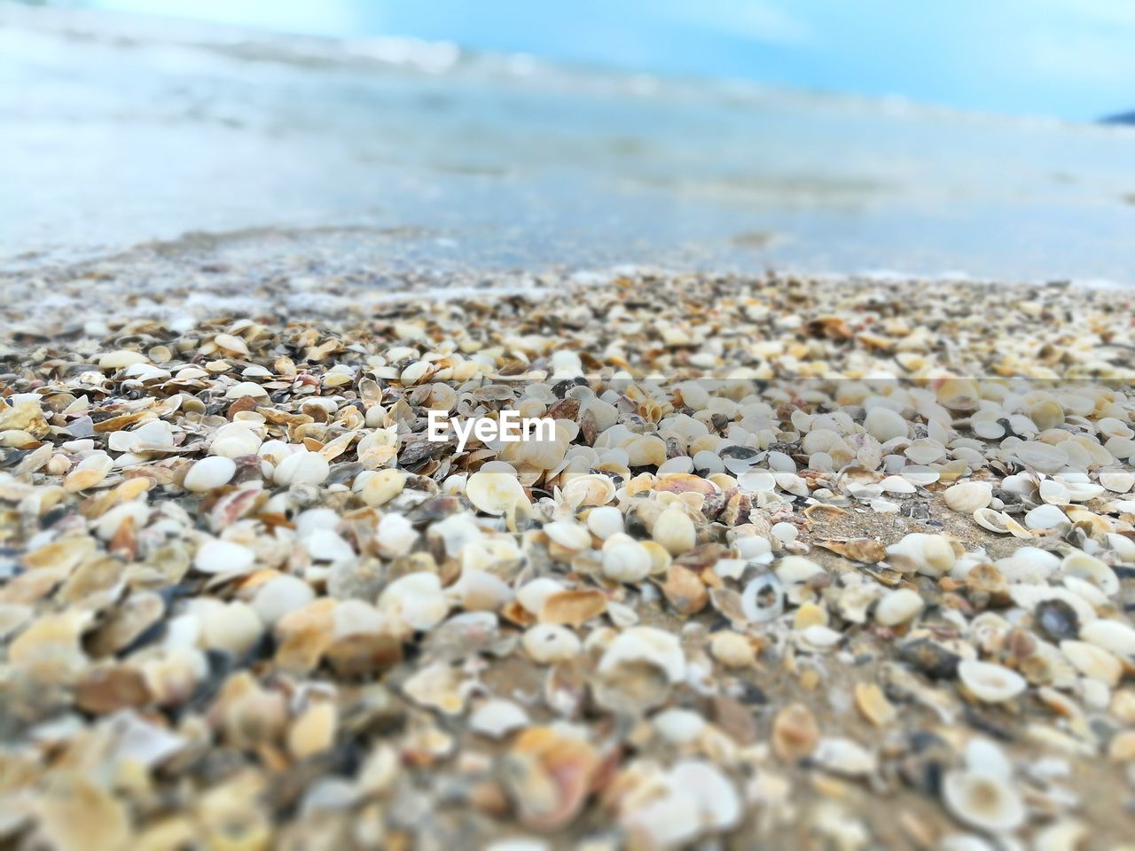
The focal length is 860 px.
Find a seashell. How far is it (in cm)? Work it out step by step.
Position in the image: (548, 777)
Edge pixels: (540, 831), (555, 729)
Size in the image = sqrt((555 - 540)^2 + (831 - 729)^2) = 103 px
Actual size: about 2.6 cm
Depth = focal length * actual size / size in the image = 860 * 2.6 / 103 = 21.7 cm
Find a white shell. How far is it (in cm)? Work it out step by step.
Position in the image: (983, 801)
Edge pixels: (943, 782), (1024, 819)
Size in the image = sqrt((1024 - 943)^2 + (819 - 782)^2) = 89 px
Actual size: about 2.4 cm
Depth = focal length * actual size / size in the image = 860 * 2.4 / 89 = 23.2 cm
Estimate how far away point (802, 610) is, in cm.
30.2
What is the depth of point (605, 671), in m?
0.26
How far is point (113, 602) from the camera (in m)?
0.27
